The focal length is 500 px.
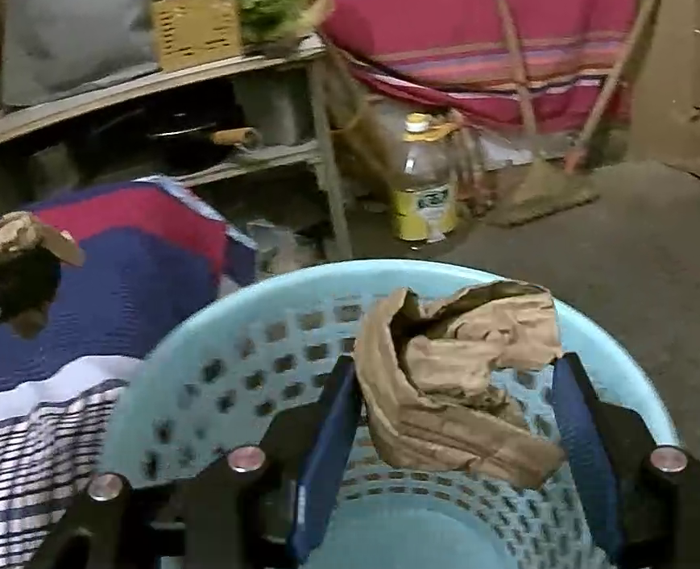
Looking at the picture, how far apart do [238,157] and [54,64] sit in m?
0.458

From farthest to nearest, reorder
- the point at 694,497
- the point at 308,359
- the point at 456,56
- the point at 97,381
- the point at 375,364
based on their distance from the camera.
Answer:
the point at 456,56 → the point at 308,359 → the point at 97,381 → the point at 375,364 → the point at 694,497

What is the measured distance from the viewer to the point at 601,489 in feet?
0.243

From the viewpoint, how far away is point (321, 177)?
912 millimetres

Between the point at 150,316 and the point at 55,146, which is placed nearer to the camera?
the point at 150,316

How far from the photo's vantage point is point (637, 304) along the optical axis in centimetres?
94.0

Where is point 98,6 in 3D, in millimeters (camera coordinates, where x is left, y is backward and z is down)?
(496, -730, -482)

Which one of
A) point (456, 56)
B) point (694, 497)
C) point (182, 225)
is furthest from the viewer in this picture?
point (456, 56)

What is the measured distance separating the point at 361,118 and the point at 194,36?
0.474 meters

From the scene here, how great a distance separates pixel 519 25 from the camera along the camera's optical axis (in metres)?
1.168

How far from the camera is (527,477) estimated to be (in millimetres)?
100

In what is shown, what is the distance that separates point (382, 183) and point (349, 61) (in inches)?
13.05

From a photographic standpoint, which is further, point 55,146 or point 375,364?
point 55,146

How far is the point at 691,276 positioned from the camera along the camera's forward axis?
37.91 inches

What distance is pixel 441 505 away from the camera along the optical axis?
38.6 centimetres

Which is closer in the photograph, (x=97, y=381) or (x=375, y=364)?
(x=375, y=364)

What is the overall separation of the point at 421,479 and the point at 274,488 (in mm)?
339

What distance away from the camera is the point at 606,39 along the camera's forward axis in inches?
47.48

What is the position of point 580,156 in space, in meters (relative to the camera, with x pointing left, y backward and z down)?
(-0.682, -1.335, -0.380)

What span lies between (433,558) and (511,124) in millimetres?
1222

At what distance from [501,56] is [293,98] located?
26.91 inches

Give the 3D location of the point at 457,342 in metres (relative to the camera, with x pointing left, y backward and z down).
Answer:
(-0.027, -0.123, 0.015)

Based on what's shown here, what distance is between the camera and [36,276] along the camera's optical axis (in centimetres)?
15.1
